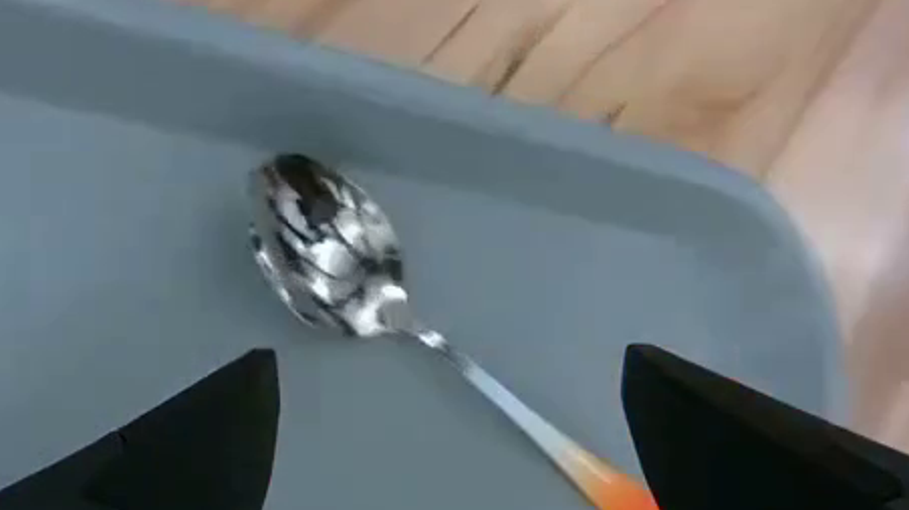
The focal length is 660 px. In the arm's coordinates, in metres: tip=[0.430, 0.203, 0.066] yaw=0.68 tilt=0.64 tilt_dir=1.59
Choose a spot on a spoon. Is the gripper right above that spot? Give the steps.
Spoon: pixel (329, 267)
Spot straight below the gripper: (332, 370)
Error right in the image ≈ -0.010 m
Error up in the image ≈ 0.022 m
Image right, in the arm's axes = (cos(yaw), sin(yaw)) = (cos(0.68), sin(0.68)) = (0.778, 0.629)
Image up, in the arm's axes = (-sin(yaw), cos(yaw)) = (-0.629, 0.778)
Move = error right * image right + error up * image up = -0.010 * (0.778, 0.629) + 0.022 * (-0.629, 0.778) = (-0.022, 0.011) m
New position = tip + move = (0.430, 0.203) + (-0.022, 0.011) = (0.408, 0.214) m
Distance to move = sqrt((-0.022)^2 + 0.011^2) = 0.025 m
Lined up (within 0.02 m)? 0.025 >= 0.02, so no
